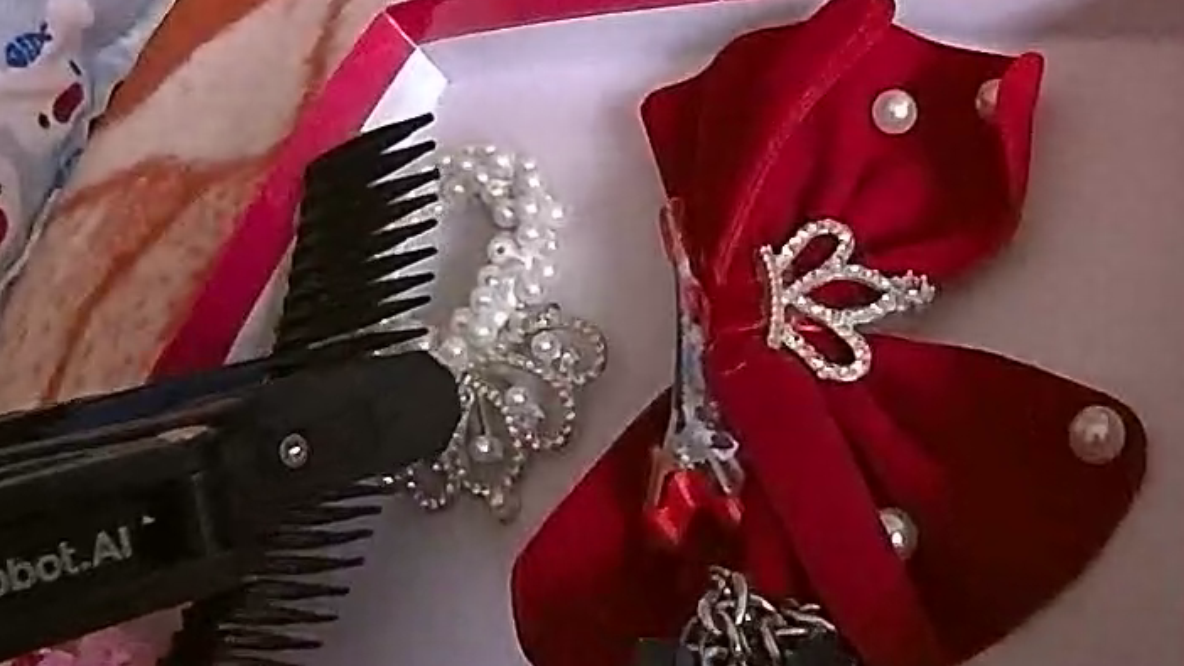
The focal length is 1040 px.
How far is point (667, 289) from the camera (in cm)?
18.4
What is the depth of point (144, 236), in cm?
30.1
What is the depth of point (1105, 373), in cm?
13.9
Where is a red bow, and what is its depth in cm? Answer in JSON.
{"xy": [859, 123], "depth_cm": 16.8}
